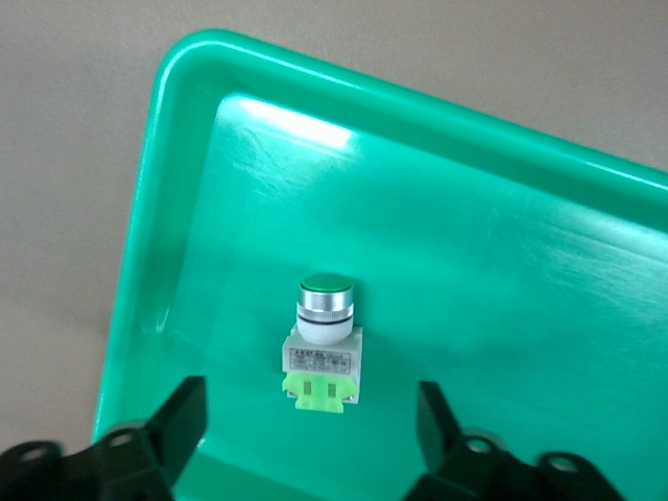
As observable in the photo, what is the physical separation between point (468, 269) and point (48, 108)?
0.759 feet

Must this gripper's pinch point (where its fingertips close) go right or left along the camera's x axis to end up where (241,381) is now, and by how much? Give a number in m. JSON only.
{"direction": "left", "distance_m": 0.045}

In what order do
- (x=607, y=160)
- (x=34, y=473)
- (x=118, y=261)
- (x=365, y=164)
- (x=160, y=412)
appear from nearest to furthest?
1. (x=34, y=473)
2. (x=160, y=412)
3. (x=607, y=160)
4. (x=365, y=164)
5. (x=118, y=261)

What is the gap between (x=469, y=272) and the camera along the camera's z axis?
0.202 m

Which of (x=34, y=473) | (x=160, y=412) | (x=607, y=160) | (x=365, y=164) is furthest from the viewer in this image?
(x=365, y=164)

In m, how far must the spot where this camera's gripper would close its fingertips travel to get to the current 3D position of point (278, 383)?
0.073

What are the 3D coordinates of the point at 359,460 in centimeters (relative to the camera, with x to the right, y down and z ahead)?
(1.3, 12.2, 23.8)

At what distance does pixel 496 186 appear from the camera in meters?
0.191

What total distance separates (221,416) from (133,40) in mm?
210

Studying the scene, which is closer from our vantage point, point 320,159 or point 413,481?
point 320,159

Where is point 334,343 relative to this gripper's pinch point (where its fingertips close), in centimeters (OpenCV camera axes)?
(0.9, -2.0, 3.0)

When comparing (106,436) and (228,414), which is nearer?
(106,436)

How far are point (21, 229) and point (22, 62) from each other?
89mm

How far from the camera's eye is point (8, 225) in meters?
0.228

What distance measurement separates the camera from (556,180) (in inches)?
6.91

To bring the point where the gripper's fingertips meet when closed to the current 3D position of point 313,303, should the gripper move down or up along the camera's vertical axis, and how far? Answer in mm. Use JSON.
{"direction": "up", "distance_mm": 40}

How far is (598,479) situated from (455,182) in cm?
13.1

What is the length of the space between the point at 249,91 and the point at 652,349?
0.772 feet

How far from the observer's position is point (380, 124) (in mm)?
182

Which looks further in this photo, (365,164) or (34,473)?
(365,164)

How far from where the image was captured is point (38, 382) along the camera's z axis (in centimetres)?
25.2

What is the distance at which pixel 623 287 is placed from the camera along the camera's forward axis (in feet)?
0.640

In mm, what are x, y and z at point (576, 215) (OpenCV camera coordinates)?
(113, -19, 189)

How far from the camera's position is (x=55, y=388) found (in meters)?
0.252

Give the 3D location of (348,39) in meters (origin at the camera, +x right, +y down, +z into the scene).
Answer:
(0.005, -0.099, 0.184)

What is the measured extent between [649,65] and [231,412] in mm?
273

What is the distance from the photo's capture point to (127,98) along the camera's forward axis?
0.665 feet
